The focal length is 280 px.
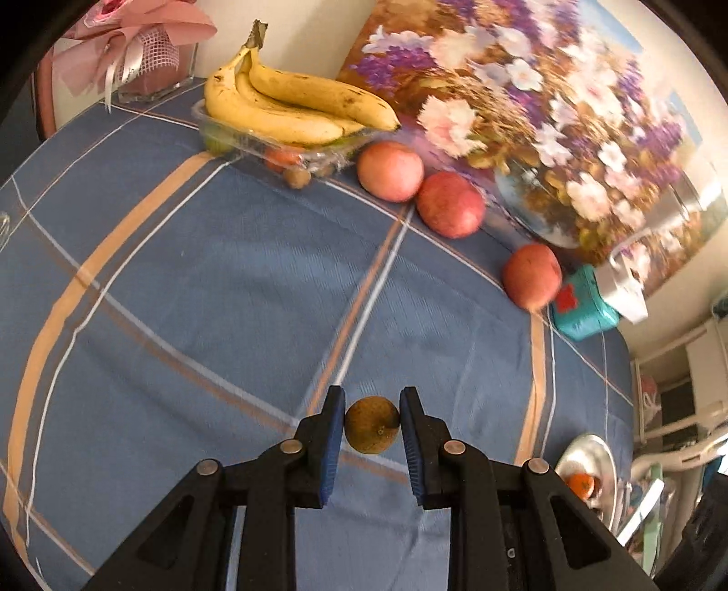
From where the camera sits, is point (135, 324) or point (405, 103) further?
point (405, 103)

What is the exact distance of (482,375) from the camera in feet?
0.789

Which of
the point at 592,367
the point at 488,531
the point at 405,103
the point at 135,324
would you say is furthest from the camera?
the point at 592,367

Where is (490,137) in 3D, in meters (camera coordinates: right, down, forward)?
(0.143, -0.213, 0.254)

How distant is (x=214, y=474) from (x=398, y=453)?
0.514 ft

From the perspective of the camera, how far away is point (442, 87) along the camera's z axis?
0.225 m

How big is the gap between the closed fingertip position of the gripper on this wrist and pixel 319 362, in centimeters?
7.3

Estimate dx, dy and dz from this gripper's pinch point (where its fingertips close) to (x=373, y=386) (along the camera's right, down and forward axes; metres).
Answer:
(0.004, 0.015, 0.072)

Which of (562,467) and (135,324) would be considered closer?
(135,324)

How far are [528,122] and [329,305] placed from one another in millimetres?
304

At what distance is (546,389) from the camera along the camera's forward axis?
0.264 m

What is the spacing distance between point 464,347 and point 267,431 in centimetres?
18.1

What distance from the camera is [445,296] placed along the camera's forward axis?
26.1cm

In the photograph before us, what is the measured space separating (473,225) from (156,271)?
307 millimetres

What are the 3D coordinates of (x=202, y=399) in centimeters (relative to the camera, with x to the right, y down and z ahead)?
(-10.8, 5.3, 15.4)

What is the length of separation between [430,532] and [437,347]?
0.159 meters

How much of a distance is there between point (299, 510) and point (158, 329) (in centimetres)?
15.7

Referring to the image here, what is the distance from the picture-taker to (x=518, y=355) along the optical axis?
26.8cm

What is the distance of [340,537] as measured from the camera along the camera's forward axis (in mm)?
148

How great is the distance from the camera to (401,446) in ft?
0.627

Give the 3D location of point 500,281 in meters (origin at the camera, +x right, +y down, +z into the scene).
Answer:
(0.160, -0.045, 0.310)

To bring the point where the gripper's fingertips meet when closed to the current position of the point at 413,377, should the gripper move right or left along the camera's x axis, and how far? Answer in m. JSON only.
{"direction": "right", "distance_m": 0.037}

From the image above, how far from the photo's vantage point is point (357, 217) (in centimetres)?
26.2

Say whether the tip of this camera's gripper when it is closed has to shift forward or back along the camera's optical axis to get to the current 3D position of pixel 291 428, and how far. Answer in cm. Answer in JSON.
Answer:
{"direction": "forward", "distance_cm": 3.9}

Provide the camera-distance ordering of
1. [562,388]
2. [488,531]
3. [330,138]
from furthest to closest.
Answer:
[562,388] → [330,138] → [488,531]

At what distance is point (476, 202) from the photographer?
10.52 inches

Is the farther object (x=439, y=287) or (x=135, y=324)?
(x=439, y=287)
